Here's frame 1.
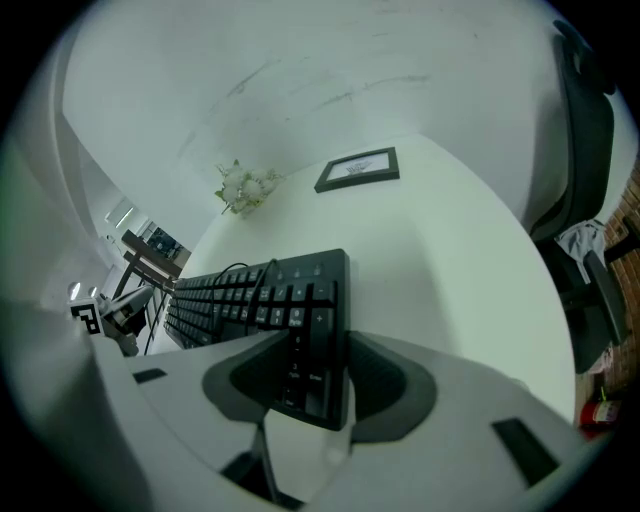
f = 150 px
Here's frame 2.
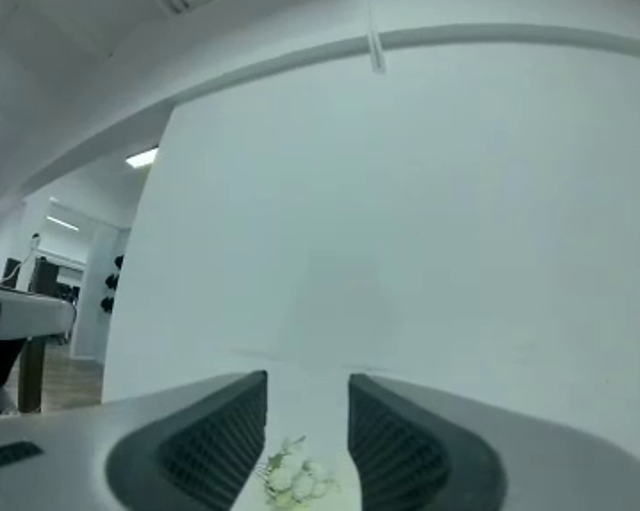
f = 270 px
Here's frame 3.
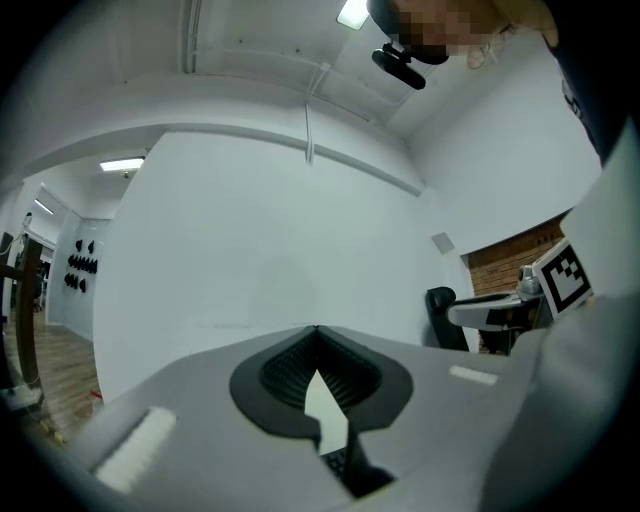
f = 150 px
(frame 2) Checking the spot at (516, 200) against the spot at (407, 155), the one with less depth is the spot at (516, 200).
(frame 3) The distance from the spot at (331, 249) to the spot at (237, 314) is 52.3 cm.
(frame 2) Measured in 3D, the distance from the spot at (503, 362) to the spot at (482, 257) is 24.1 cm.
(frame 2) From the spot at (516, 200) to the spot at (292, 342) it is 67.0 cm.
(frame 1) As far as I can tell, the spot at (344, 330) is 10.5 cm from the camera.
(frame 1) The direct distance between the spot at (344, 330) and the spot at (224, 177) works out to 44.5 cm.
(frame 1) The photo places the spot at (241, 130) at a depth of 31.9 cm.
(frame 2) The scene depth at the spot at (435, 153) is 68.4 cm.
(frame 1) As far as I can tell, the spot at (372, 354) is 7.5 cm from the camera.
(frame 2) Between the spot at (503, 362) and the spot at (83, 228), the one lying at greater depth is the spot at (83, 228).
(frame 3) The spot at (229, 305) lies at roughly 52.0 cm from the camera.
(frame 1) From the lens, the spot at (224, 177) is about 33.2 cm away.
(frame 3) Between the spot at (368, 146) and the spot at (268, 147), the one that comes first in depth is the spot at (268, 147).
